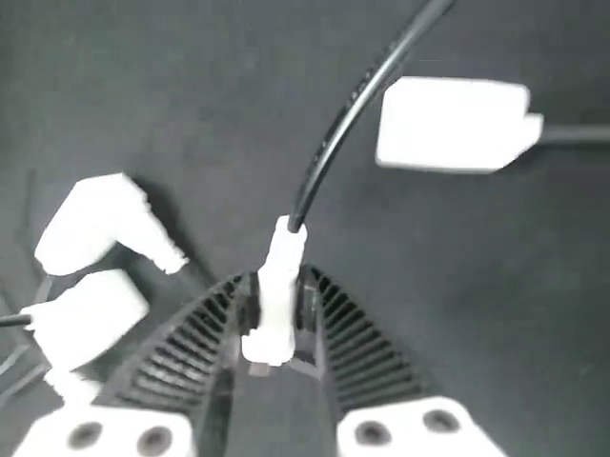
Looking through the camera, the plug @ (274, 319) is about 4.9 in away.
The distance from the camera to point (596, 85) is 6.5 in.
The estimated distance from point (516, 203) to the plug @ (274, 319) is 4.4 in.
